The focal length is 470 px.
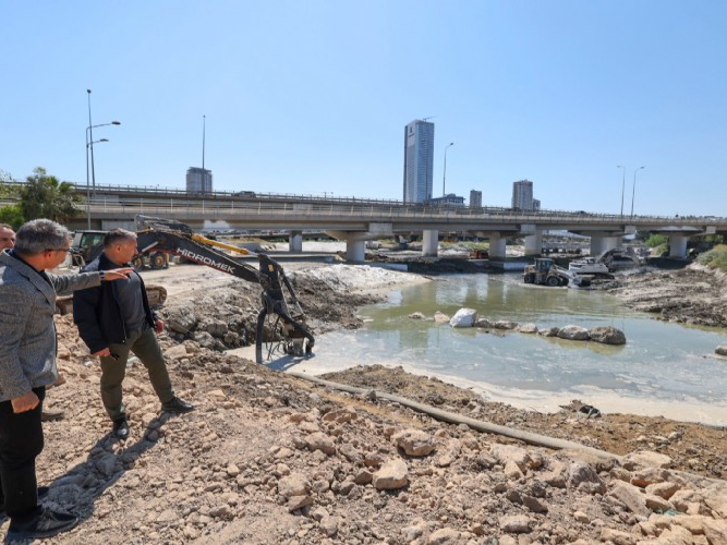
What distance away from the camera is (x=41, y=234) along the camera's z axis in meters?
2.99

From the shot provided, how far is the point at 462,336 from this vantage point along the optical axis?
16.4m

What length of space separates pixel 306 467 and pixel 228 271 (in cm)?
890

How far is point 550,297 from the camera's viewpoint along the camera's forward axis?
27631 millimetres

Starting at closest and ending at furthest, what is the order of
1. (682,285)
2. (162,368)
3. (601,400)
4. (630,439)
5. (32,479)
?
(32,479)
(162,368)
(630,439)
(601,400)
(682,285)

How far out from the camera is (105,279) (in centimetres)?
390

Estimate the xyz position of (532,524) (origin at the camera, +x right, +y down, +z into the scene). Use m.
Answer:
(1.24, 1.86, 3.45)

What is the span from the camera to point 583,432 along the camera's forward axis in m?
7.14

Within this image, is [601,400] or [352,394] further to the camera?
[601,400]

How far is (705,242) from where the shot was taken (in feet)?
229

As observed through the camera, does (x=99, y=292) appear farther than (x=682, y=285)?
No

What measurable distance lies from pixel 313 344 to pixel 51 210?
21690 mm

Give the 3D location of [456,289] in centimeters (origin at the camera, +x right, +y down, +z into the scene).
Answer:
(601, 110, 3040)

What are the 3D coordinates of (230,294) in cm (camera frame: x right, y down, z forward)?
(-461, 78, 1655)

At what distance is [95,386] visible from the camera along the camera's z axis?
569 cm

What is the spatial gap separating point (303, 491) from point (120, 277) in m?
2.28

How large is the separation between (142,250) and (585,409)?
34.9 ft

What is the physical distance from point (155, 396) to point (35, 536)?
7.27 ft

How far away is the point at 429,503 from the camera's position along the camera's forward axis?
11.9 feet

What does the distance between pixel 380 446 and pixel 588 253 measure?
6851cm

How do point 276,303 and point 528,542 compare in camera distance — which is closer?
point 528,542

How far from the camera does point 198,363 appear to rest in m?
7.34

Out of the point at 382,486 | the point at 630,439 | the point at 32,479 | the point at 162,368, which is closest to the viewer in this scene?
the point at 32,479
